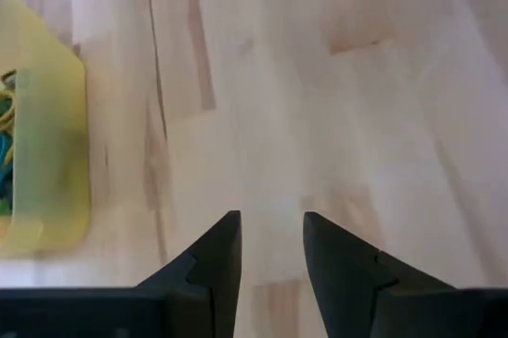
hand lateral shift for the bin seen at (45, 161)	Left 15 centimetres
